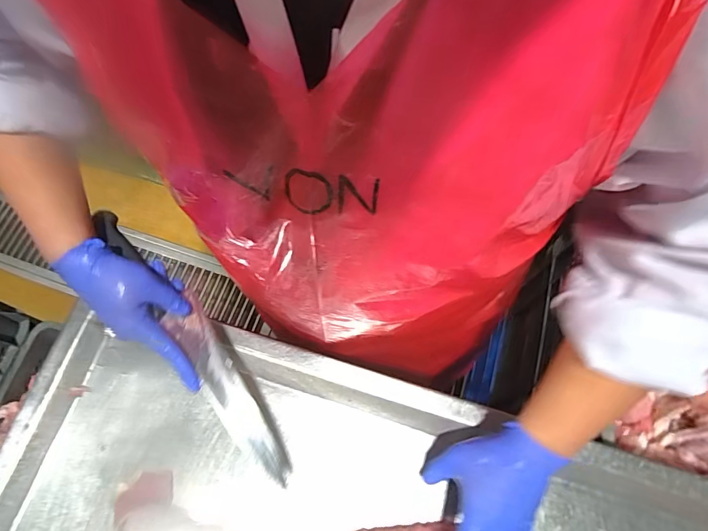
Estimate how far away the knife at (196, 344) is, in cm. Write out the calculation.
Edges: (106, 210), (287, 483)
Real span across the line of sight ~ 35.9 cm
Span in pixels = sqrt((287 - 106)**2 + (483 - 210)**2) = 328 px
Focal length ~ 420 px
Distance from the camera = focal length * real span / span in pixels = 420 * 35.9 / 328 = 46.0 cm
